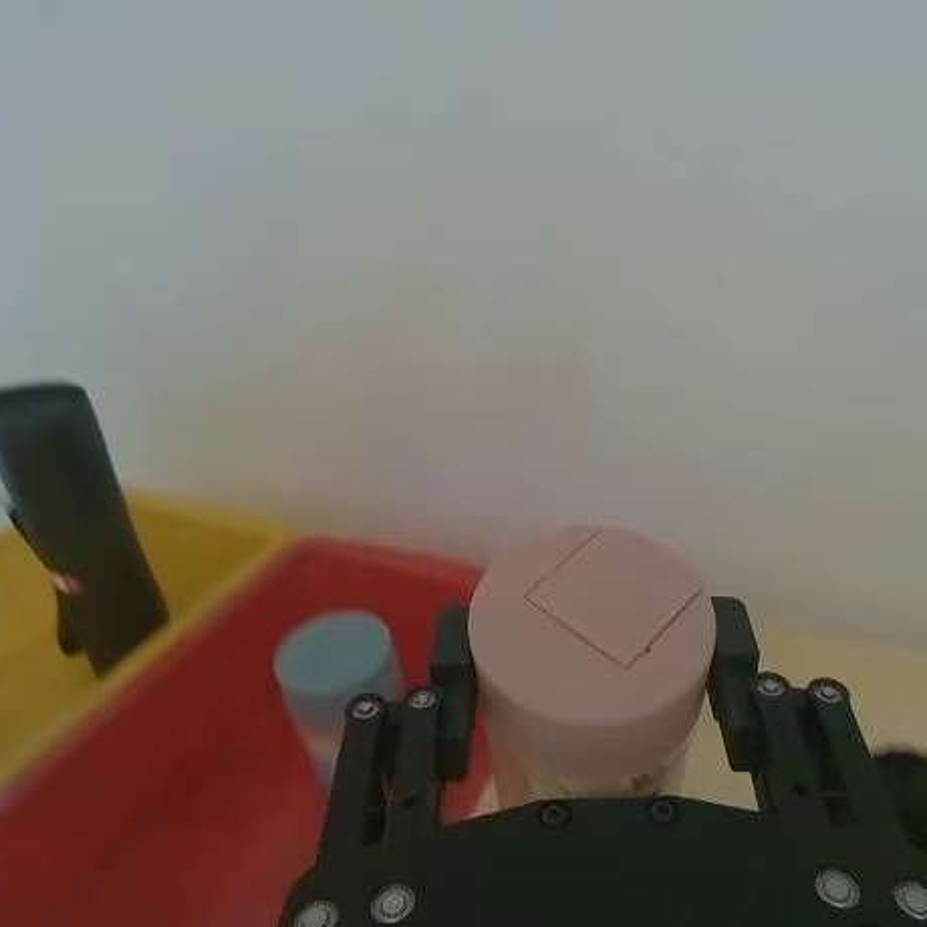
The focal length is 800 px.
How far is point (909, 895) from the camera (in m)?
0.10
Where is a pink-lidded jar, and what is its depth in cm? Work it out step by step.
Position in the image: (593, 625)
Edge pixels: (479, 672), (712, 652)
Apparent size = sqrt((712 - 479)**2 + (672 - 652)**2) = 234 px
Real size ~ 4.3 cm
Depth = focal length * real size / apparent size = 800 * 4.3 / 234 = 14.7 cm
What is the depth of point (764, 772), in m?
0.14
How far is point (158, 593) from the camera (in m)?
0.44
